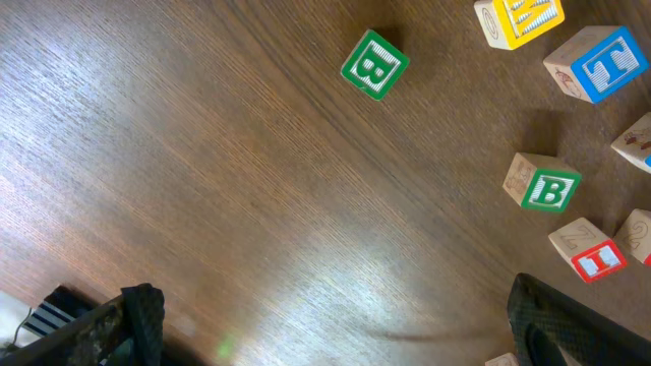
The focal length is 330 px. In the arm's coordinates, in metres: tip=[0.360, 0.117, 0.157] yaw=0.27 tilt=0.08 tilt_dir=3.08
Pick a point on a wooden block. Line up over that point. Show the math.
Wooden block: pixel (588, 250)
Where the gripper would land: (342, 137)
Offset right in the picture ≈ 0.180 m
Offset up in the picture ≈ -0.070 m
Picture right, in the arm's axes = (cos(yaw), sin(yaw)) = (cos(0.27), sin(0.27)) = (0.964, 0.267)
Picture up, in the arm's axes = (-sin(yaw), cos(yaw)) = (-0.267, 0.964)
Move = offset right × picture right + offset up × picture up = 0.180 × (0.964, 0.267) + (-0.070) × (-0.267, 0.964) = (0.192, -0.019) m
New position = tip + move = (0.360, 0.117) + (0.192, -0.019) = (0.552, 0.098) m
Length of the move = √(0.192² + (-0.019)²) = 0.193 m
Lined up before moving (within 0.02 m)? 0.193 ≥ 0.02, so no
